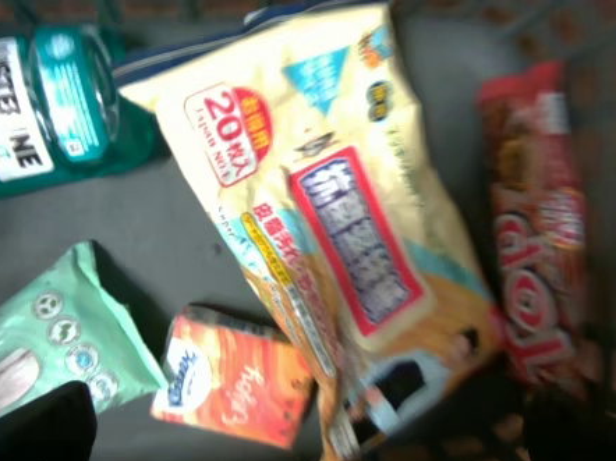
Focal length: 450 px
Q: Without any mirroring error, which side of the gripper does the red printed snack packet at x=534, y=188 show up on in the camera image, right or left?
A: right
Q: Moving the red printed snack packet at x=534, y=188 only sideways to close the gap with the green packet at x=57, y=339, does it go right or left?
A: left
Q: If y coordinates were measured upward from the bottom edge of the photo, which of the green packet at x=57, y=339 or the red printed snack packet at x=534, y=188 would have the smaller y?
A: the green packet
